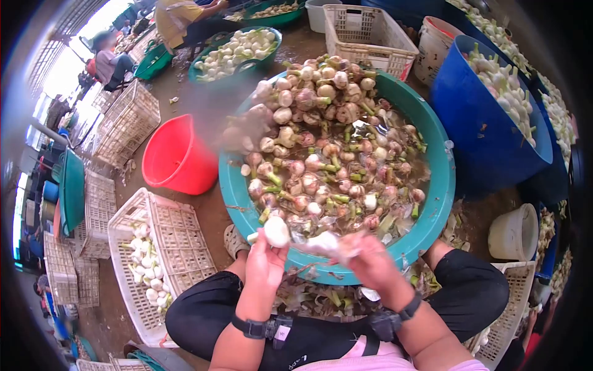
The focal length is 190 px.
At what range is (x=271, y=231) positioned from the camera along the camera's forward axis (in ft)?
1.084

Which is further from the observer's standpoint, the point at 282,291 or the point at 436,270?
the point at 282,291

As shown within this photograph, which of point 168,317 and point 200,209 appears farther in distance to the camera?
point 200,209

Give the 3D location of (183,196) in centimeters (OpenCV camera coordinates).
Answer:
(-51.6, 4.3, 78.4)

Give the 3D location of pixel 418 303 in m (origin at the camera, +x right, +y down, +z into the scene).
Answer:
(0.214, 0.198, 0.228)

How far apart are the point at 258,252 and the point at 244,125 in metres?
0.398

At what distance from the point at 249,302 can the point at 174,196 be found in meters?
0.744

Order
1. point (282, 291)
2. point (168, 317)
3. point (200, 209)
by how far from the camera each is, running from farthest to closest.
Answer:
point (200, 209) → point (282, 291) → point (168, 317)

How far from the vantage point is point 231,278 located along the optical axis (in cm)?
45.3

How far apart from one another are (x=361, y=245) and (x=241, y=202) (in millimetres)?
379

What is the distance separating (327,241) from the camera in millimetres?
275

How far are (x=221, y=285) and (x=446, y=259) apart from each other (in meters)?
0.579

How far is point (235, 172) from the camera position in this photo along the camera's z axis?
57.0 centimetres

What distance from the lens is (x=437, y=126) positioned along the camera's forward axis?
0.486 meters

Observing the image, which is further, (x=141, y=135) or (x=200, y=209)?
(x=141, y=135)

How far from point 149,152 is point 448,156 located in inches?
42.82

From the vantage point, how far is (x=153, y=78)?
1222 mm

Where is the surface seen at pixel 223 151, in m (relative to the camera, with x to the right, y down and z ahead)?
(-0.220, -0.113, 0.560)

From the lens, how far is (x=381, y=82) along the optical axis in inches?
23.77

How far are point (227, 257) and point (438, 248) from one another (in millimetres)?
752

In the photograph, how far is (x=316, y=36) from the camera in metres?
1.002

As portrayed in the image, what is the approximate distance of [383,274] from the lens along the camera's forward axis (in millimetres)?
247

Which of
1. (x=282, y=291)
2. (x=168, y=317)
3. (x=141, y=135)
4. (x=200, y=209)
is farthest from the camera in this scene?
(x=141, y=135)
